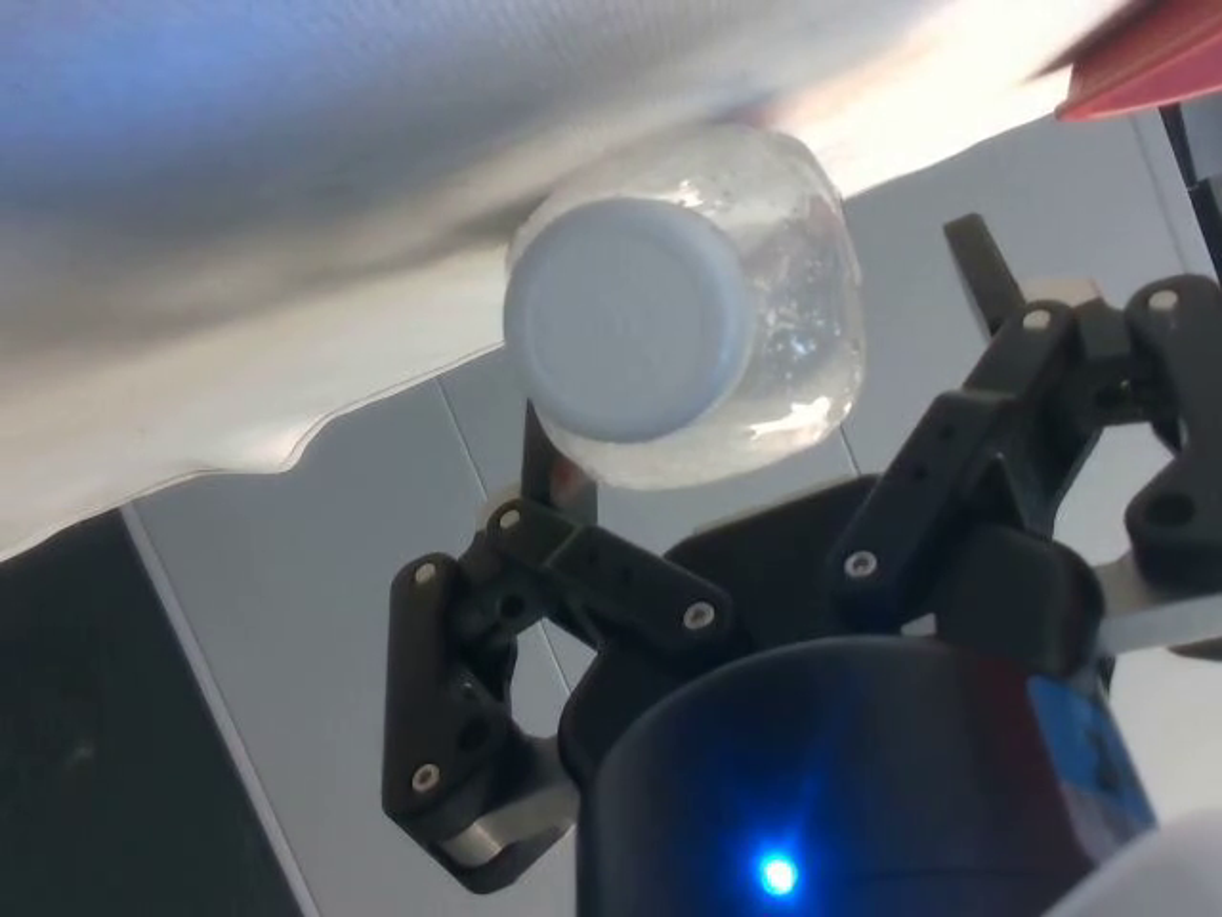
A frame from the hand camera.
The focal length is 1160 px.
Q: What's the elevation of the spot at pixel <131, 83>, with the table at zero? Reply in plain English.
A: Relative to the table, the height of the spot at pixel <131, 83> is 0.0 cm.
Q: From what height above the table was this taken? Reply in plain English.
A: The camera is 3.5 cm above the table.
